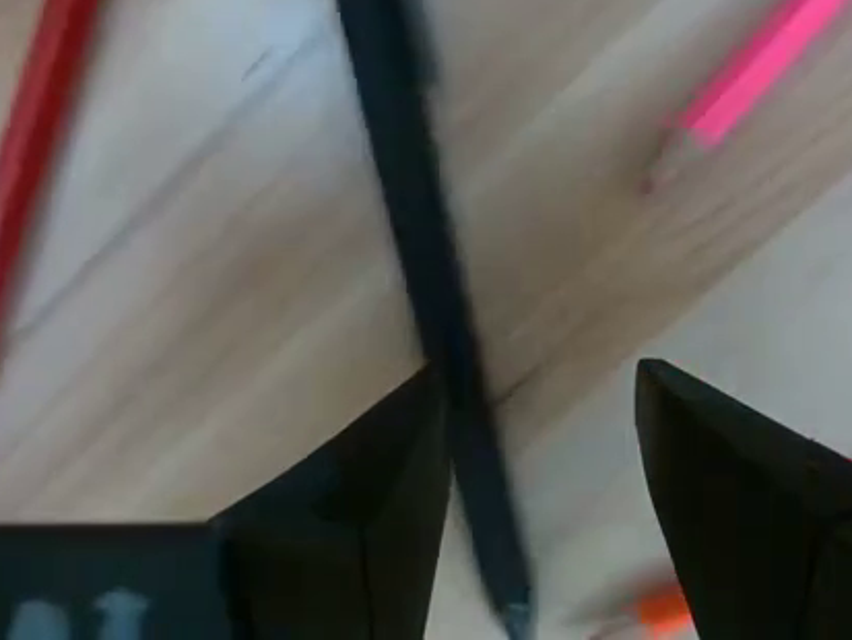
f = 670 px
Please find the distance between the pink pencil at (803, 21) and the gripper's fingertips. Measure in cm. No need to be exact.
About 7 cm
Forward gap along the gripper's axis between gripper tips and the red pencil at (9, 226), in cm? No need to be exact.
About 1 cm
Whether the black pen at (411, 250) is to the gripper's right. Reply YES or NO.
NO
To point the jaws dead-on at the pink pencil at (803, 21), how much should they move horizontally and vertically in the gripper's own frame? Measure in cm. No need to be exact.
Right 4 cm, then up 6 cm
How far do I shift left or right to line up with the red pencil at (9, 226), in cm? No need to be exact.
Left 9 cm
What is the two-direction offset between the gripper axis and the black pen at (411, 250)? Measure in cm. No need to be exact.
Left 2 cm, then up 2 cm
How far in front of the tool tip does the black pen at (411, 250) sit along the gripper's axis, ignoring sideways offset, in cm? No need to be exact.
About 1 cm
